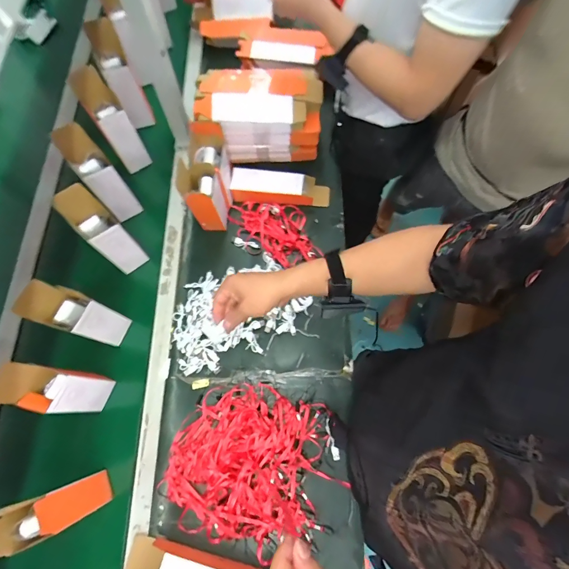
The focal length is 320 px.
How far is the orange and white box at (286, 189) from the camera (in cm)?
80.9
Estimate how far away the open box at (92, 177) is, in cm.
72.3
